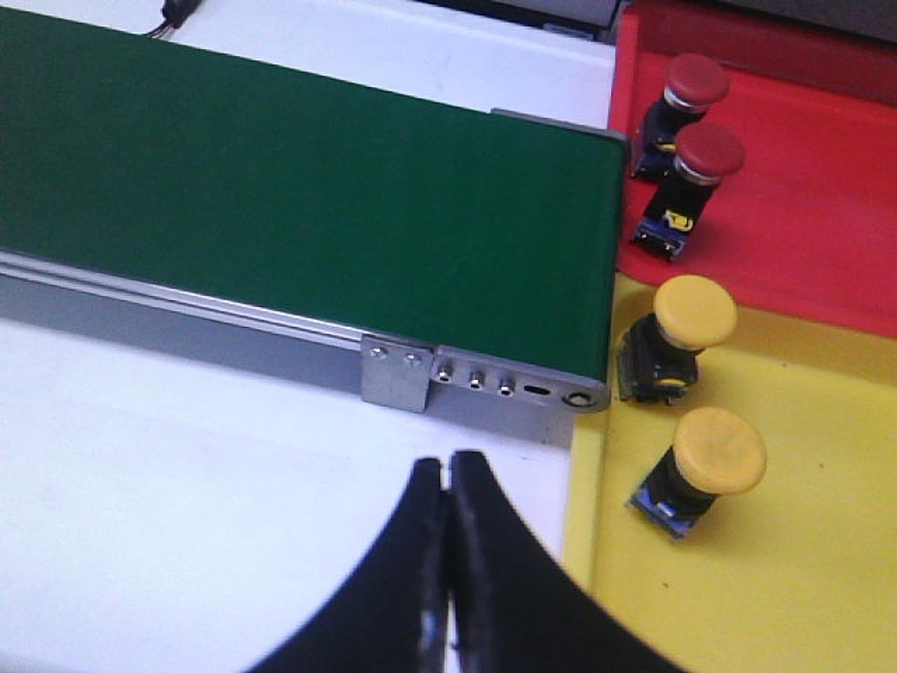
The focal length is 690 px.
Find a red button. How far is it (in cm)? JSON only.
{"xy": [708, 147], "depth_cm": 36.9}
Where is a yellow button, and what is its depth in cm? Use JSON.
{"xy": [718, 447], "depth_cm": 28.5}
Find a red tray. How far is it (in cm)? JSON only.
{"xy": [795, 232], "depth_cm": 44.5}
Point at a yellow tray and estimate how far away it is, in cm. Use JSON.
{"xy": [779, 582], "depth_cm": 33.1}
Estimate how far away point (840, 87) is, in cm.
50.9
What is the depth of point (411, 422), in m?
0.358
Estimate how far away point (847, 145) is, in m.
0.489
